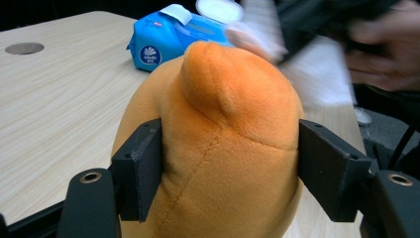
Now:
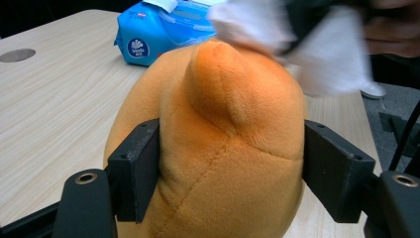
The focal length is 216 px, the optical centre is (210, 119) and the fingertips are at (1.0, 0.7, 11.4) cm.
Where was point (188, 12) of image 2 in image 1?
[202, 26]
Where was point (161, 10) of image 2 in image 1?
[177, 22]
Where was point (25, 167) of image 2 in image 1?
[32, 162]
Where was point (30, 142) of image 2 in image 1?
[37, 137]
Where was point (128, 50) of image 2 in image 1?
[140, 55]
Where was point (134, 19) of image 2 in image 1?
[150, 27]
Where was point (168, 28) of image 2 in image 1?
[183, 39]
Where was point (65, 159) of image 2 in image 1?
[74, 157]
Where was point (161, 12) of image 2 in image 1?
[177, 24]
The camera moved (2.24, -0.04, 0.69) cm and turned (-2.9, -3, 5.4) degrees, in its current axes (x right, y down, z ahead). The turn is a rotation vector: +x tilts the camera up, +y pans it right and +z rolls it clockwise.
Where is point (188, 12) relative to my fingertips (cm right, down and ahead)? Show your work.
Match in image 1: (202, 26)
Lens distortion: small
Without the rotation = (202, 26) rotated by (2.9, 3, -5.4) degrees = (204, 14)
Shift in x = 204 − 188 = 16 px
Pixels from centre = 204 − 210 = -6 px
Depth = (focal length × move right − pixels from centre × move ahead) / shift = (216 × 2.24 − (-6) × 0.69) / 16 = (483.84 − (-4.14)) / 16 = 487.98 / 16 = 30.5 cm
Right of the camera = (x − centre x) × depth / focal length = (188 − 210) × 30.5 / 216 = -3.1 cm
Down from the camera = (y − centre y) × depth / focal length = (12 − 119) × 30.5 / 216 = -15.1 cm
From the fingertips = (right, down, depth) − fingertips = (-3.1, -15.1, 30.5) − (1.0, 0.7, 11.4) = (-4.1, -15.8, 19.1) cm
If I closed now, would that point be between the fingertips? no
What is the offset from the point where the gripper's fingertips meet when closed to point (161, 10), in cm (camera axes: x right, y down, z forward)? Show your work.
Match in image 1: (177, 22)
Lens distortion: small
Without the rotation = (177, 22) rotated by (2.9, 3, -5.4) degrees = (178, 12)
Shift in x = 178 − 161 = 17 px
Pixels from centre = 178 − 210 = -32 px
Depth = (focal length × move right − pixels from centre × move ahead) / shift = (216 × 2.24 − (-32) × 0.69) / 17 = (483.84 − (-22.08)) / 17 = 505.92 / 17 = 29.8 cm
Right of the camera = (x − centre x) × depth / focal length = (161 − 210) × 29.8 / 216 = -6.8 cm
Down from the camera = (y − centre y) × depth / focal length = (10 − 119) × 29.8 / 216 = -15.0 cm
From the fingertips = (right, down, depth) − fingertips = (-6.8, -15.0, 29.8) − (1.0, 0.7, 11.4) = (-7.8, -15.7, 18.4) cm
If I closed now, would that point be between the fingertips? no
